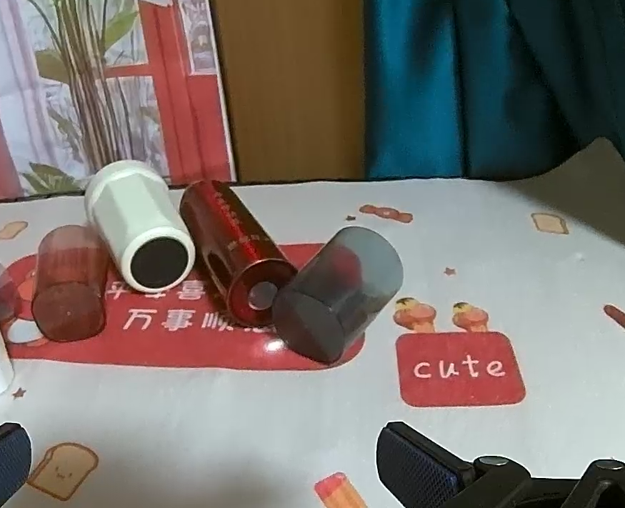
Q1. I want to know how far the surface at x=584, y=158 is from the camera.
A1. The camera is separated from the surface at x=584, y=158 by 60.8 cm.

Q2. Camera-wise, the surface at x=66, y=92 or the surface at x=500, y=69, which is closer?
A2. Between the surface at x=66, y=92 and the surface at x=500, y=69, the one that comes first in depth is the surface at x=500, y=69.

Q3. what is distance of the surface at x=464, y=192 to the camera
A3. From the lens, the surface at x=464, y=192 is about 63.8 cm away.

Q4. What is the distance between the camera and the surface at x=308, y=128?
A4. The camera's distance to the surface at x=308, y=128 comes out to 75.8 cm.

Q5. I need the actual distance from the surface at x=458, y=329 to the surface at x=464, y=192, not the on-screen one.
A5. The real-world distance between the surface at x=458, y=329 and the surface at x=464, y=192 is approximately 26.1 cm.

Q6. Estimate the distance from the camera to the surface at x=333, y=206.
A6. From the viewpoint of this photo, the surface at x=333, y=206 is 61.4 cm away.

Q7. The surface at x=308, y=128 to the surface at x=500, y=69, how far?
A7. Taking depth into account, the surface at x=308, y=128 and the surface at x=500, y=69 are 30.1 cm apart.

